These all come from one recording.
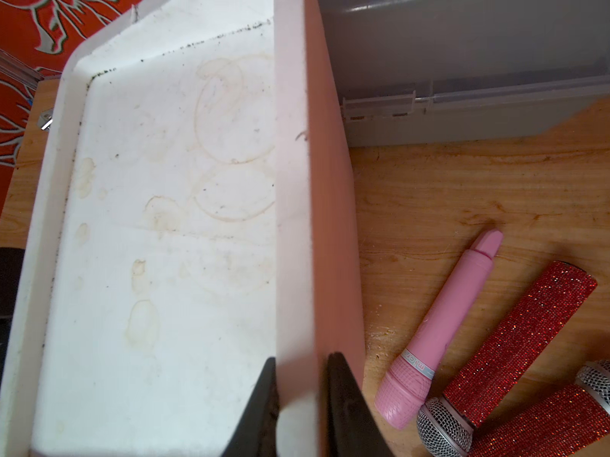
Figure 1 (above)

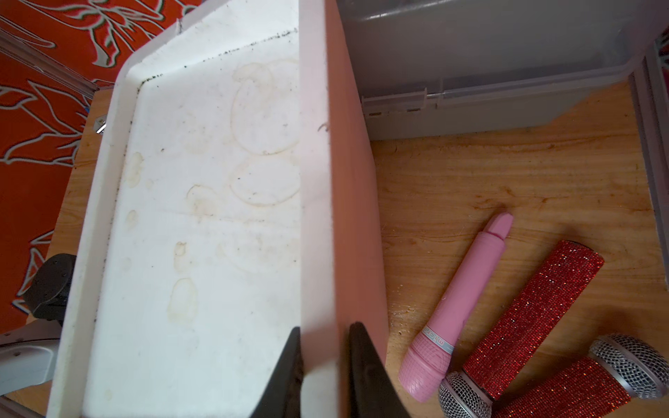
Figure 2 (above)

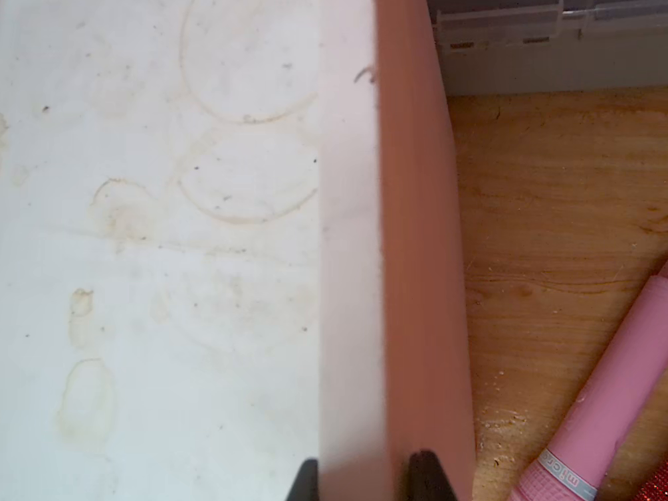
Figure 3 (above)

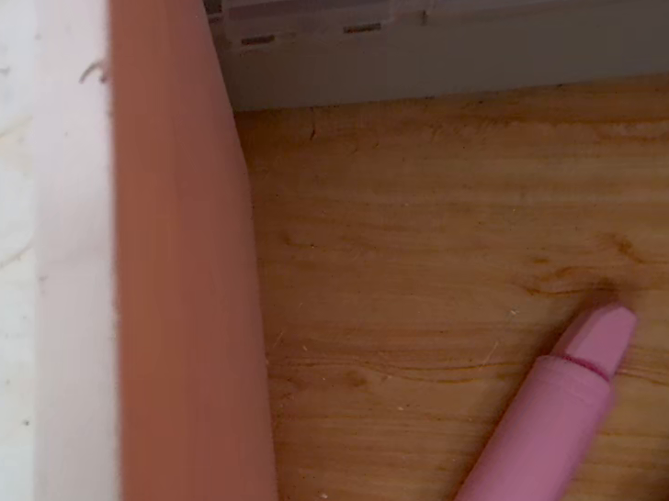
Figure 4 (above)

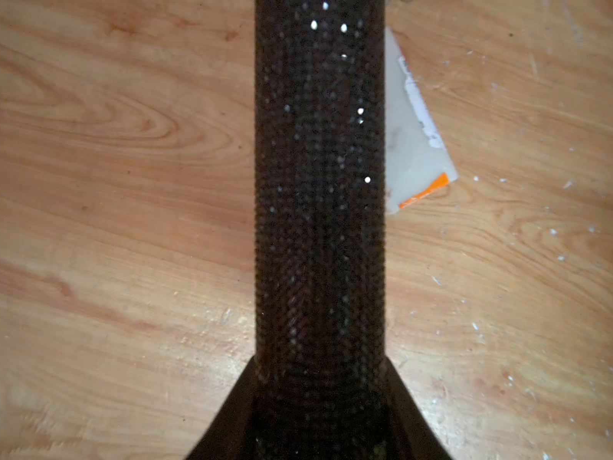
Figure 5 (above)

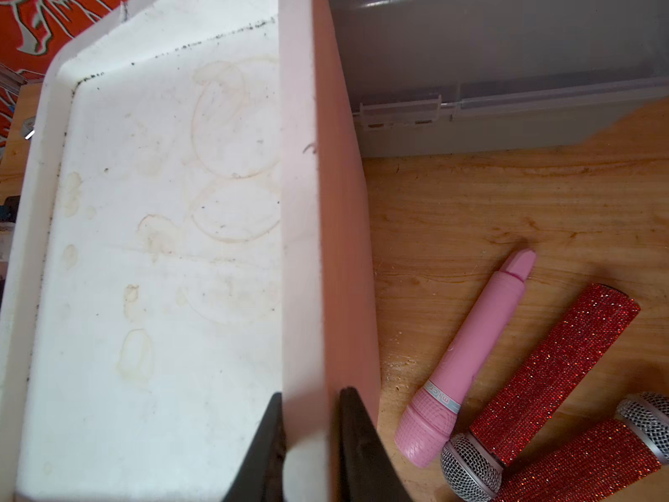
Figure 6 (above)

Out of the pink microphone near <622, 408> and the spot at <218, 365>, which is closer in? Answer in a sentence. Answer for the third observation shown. The nearer to the camera, of the pink microphone near <622, 408> and the spot at <218, 365>, is the spot at <218, 365>.
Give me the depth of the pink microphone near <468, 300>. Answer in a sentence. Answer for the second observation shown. The estimated depth of the pink microphone near <468, 300> from the camera is 279 millimetres.
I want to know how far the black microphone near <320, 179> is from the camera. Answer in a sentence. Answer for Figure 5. The z-distance from the camera to the black microphone near <320, 179> is 61 millimetres.
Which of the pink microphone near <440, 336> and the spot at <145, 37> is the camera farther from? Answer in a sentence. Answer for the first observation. Between the pink microphone near <440, 336> and the spot at <145, 37>, the greater distance from the camera belongs to the pink microphone near <440, 336>.
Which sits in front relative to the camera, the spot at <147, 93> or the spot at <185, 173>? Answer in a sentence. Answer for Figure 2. From the camera's viewpoint, the closer of the spot at <147, 93> and the spot at <185, 173> is the spot at <185, 173>.
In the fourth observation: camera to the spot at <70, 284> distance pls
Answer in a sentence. The distance from the camera to the spot at <70, 284> is 82 millimetres.
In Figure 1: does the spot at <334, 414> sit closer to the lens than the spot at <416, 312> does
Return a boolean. true
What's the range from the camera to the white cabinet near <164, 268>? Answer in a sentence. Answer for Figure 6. Looking through the camera, the white cabinet near <164, 268> is about 134 millimetres away.
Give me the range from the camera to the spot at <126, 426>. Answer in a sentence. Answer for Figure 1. Judging by eye, the spot at <126, 426> is 129 millimetres from the camera.
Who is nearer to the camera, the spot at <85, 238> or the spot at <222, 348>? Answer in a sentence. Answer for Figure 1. When the spot at <85, 238> and the spot at <222, 348> are compared by distance to the camera, the closer is the spot at <222, 348>.
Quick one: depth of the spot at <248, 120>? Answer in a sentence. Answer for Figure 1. In camera coordinates, the spot at <248, 120> has a depth of 137 millimetres.
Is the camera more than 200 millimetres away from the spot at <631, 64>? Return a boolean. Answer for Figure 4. true
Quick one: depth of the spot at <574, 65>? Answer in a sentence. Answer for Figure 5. Along the camera's viewing axis, the spot at <574, 65> is 167 millimetres out.
